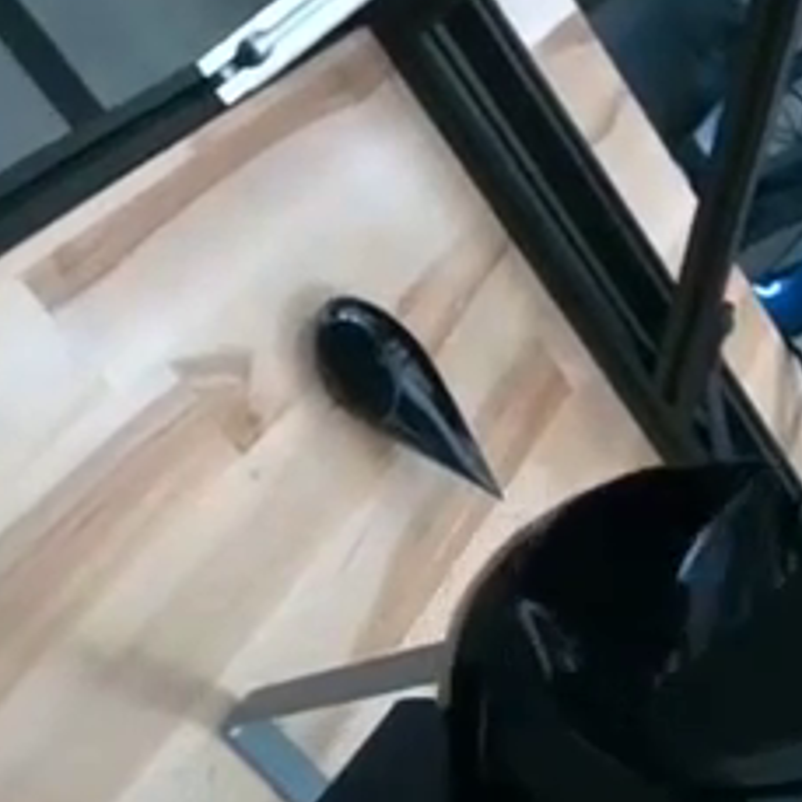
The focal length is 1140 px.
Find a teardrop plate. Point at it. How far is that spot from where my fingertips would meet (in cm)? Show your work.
Where the fingertips would meet: at (493, 762), depth ≈ 10.9 cm
Teardrop plate: at (397, 386), depth ≈ 42.9 cm
Forward = object depth − fingertip depth = 42.9 − 10.9 = 32.0 cm
Right of the fingertips ≈ -0.5 cm
Down from the fingertips ≈ -8.6 cm
Distance = √(forward² + right² + down²) = √(32.0² + (-0.5)² + (-8.6)²) = 33.1 cm
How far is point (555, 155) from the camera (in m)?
0.542
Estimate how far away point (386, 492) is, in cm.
42.8
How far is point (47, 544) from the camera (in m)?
0.330
